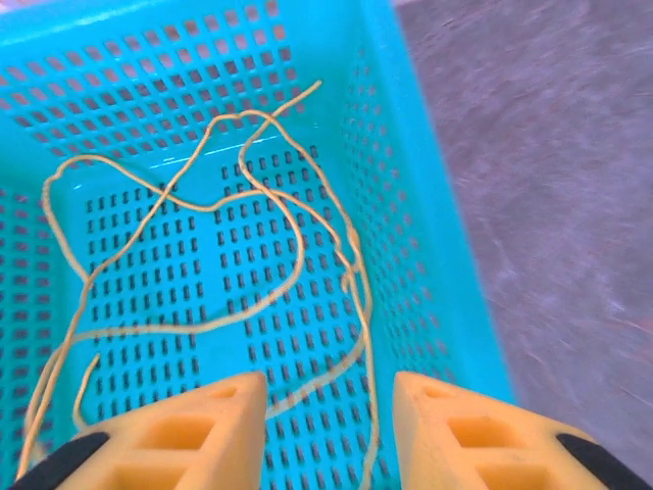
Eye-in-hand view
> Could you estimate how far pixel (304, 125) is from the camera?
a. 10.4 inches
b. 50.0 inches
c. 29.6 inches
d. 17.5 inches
a.
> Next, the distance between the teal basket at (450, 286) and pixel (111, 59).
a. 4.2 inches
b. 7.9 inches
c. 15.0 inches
b.
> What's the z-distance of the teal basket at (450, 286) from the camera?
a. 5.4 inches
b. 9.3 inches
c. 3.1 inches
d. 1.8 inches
a.
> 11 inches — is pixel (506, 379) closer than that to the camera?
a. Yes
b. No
a.
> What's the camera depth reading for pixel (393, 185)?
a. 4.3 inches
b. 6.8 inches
b.
